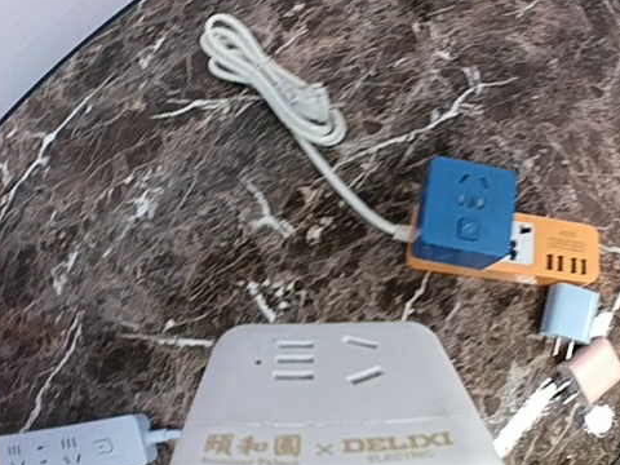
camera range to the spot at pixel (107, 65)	17.6 in
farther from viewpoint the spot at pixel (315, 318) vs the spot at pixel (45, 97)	the spot at pixel (45, 97)
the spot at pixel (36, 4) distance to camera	15.8 in
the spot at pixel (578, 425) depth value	11.7 in
